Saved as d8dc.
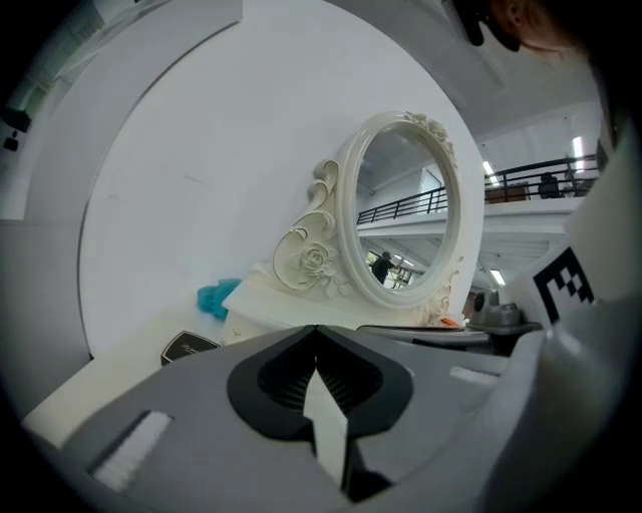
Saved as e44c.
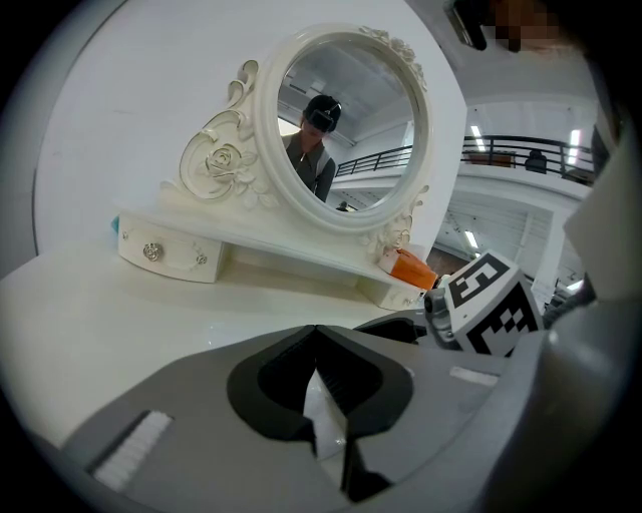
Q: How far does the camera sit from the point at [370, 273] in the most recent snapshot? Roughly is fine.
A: 12 inches
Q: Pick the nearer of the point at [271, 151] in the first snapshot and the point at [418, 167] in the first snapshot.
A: the point at [271, 151] in the first snapshot
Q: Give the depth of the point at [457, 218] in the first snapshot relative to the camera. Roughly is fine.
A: 18 inches
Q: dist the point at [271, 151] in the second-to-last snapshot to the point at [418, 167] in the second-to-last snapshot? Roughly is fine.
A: 19 inches
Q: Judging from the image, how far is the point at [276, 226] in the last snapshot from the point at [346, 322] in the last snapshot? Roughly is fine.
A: 9 inches
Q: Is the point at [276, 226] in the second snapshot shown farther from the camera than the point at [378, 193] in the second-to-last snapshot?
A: no
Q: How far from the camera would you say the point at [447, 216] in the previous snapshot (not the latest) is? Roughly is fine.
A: 19 inches
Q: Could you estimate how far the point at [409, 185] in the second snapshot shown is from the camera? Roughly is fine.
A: 16 inches
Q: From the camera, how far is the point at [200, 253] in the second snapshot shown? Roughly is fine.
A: 7 inches
